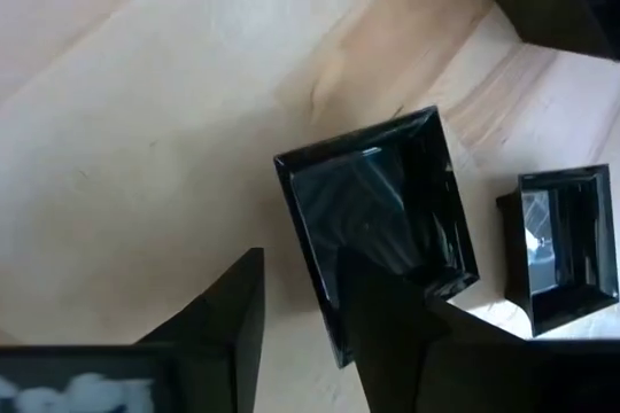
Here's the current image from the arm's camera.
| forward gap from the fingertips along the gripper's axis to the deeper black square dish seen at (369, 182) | 0.9 inches |
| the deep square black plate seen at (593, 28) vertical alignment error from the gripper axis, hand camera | 2.7 inches up |
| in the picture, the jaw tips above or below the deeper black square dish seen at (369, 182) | Below |
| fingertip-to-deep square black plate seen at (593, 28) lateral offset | 4.0 inches right |
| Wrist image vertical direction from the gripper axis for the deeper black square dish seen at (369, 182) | Up |
